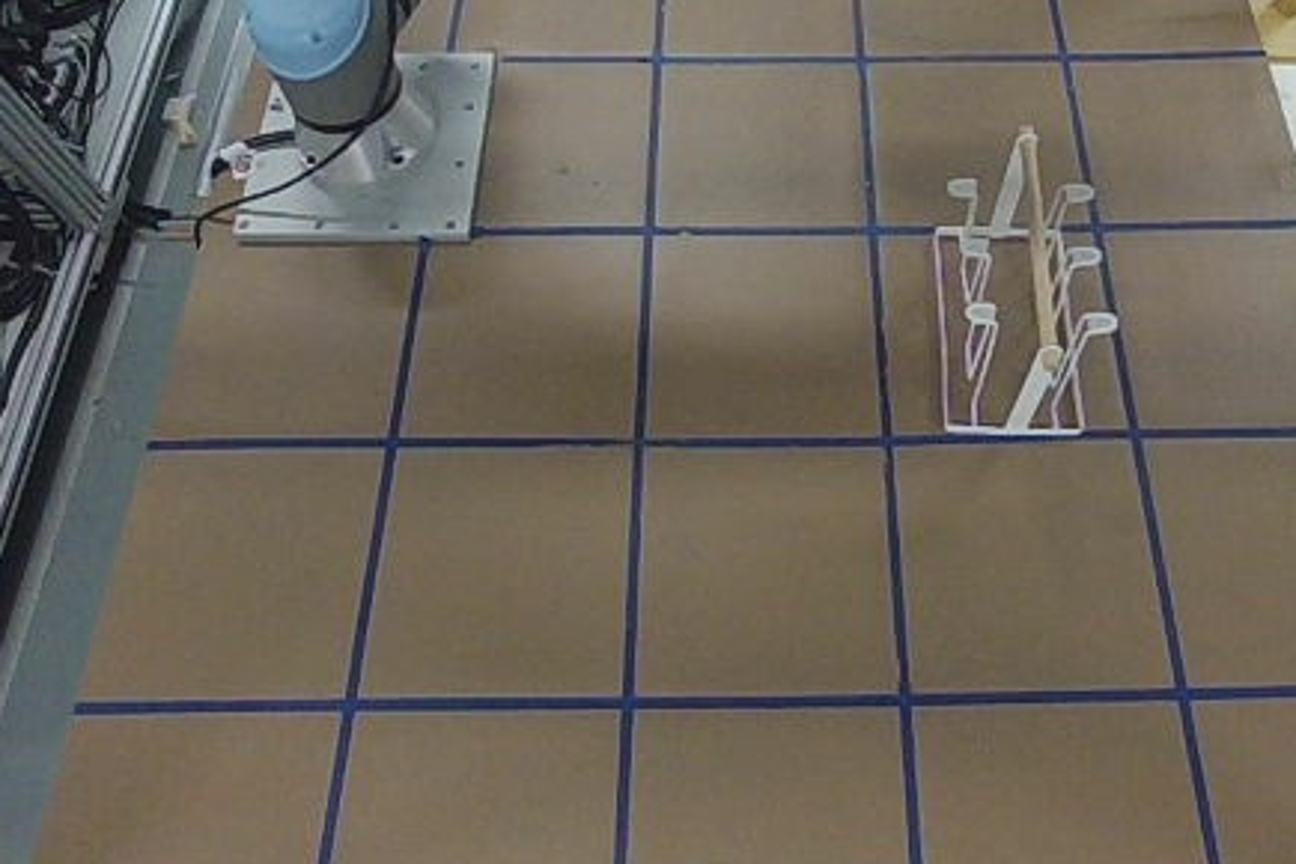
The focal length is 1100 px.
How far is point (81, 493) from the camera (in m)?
1.90
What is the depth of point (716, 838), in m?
0.89
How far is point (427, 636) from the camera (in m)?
0.97
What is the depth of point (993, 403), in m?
1.08
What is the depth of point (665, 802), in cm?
90.8
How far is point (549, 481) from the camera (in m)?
1.05
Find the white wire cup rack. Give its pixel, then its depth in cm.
(1014, 332), 111.5 cm
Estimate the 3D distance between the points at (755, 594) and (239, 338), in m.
0.58
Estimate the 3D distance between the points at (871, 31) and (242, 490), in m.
0.84
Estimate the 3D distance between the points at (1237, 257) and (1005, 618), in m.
0.47
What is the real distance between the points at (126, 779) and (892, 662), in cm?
65.1
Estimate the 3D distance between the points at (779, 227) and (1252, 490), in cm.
53.2
